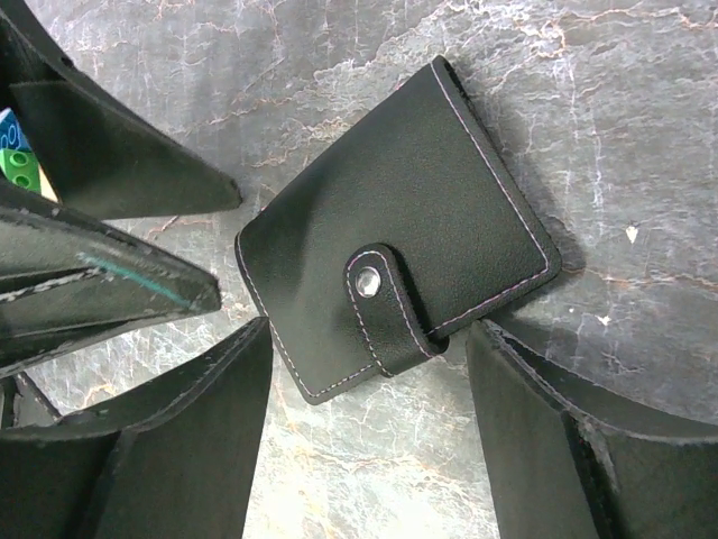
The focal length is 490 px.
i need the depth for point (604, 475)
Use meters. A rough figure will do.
0.06
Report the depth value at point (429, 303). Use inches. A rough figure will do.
6
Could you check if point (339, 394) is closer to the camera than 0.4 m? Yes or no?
Yes.
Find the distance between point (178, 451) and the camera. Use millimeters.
79
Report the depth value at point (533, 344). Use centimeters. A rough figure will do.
14
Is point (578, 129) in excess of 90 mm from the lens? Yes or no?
Yes.
